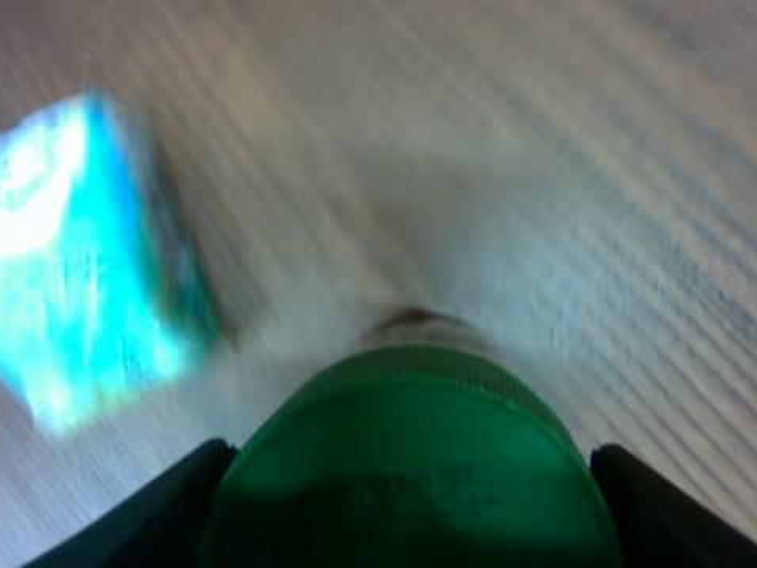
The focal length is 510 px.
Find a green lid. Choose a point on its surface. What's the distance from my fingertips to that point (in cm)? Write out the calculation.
Where the fingertips would meet: pixel (425, 469), depth ~ 9.5 cm
Green lid: pixel (410, 467), depth ~ 7.8 cm
Forward = object depth - fingertip depth = 7.8 - 9.5 = -1.7 cm
Right of the fingertips ~ -0.2 cm
Down from the fingertips ~ -0.6 cm
Straight-line distance = sqrt(forward**2 + right**2 + down**2) = sqrt((-1.7)**2 + (-0.2)**2 + (-0.6)**2) = 1.8 cm
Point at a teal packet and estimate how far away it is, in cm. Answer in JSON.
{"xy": [74, 269], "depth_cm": 13.0}
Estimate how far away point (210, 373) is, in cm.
16.0
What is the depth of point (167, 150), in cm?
15.8
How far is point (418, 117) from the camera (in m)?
0.161
